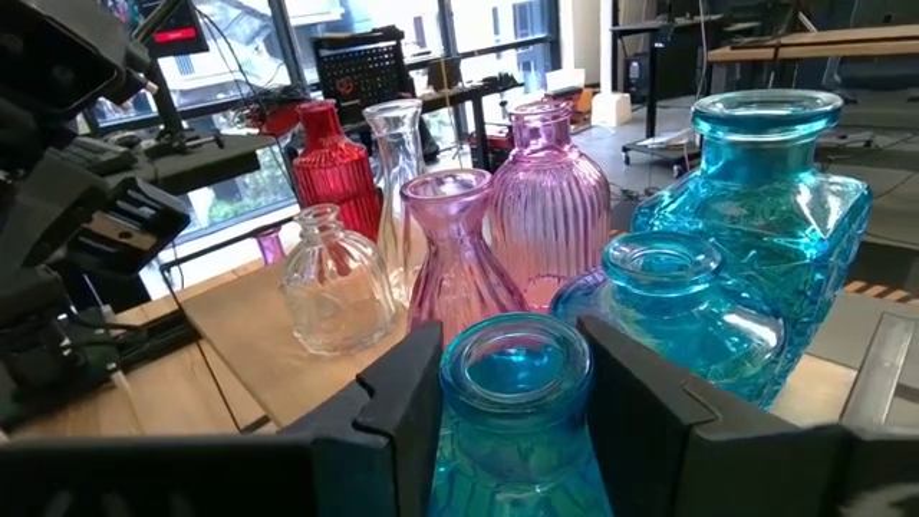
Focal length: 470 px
- gripper approach distance the red vase at (x=333, y=174): 25.8cm
- gripper approach distance the small teal vase at (x=691, y=310): 2.0cm
- gripper tip distance to the blue vase at (x=519, y=471): 3.1cm
